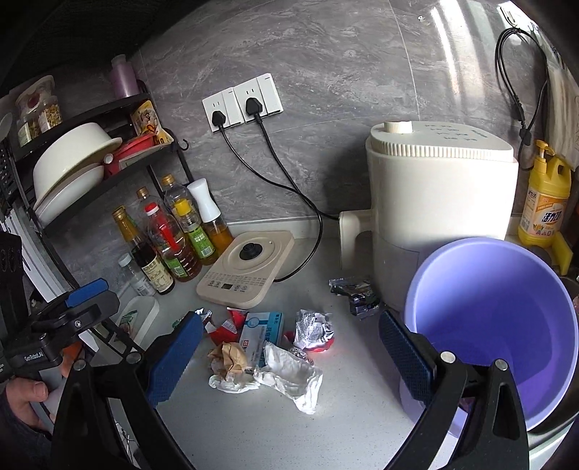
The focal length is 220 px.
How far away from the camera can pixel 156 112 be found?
1.421ft

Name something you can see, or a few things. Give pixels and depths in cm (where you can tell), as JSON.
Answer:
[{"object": "purple bucket", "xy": [496, 322]}, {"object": "cream air fryer", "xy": [442, 203], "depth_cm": 18.1}, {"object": "cream induction plate", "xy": [248, 271], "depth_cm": 45.7}, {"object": "crumpled brown paper", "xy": [230, 358], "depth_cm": 27.1}, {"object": "white tissue", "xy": [293, 372], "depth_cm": 24.5}, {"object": "yellow detergent bottle", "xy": [546, 203]}]

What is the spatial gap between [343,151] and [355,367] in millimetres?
382

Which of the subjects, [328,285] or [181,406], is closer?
[181,406]

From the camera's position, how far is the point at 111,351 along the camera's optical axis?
1.224ft

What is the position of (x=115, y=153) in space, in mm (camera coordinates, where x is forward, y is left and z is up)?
(313, 349, 190)

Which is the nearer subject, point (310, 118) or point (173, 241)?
point (310, 118)

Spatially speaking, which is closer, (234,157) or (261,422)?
(261,422)

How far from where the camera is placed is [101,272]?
428 millimetres

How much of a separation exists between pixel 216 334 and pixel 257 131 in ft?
1.323

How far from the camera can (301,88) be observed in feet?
1.118

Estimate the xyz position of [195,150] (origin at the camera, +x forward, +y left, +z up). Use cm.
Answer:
(49.1, 23.9, 24.8)

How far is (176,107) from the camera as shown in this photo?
16.51 inches

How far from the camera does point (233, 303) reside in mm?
397

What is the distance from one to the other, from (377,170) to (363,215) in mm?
112

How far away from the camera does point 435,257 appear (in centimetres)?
17.3

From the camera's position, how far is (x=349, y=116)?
0.352 meters

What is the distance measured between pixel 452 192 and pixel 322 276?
300 mm
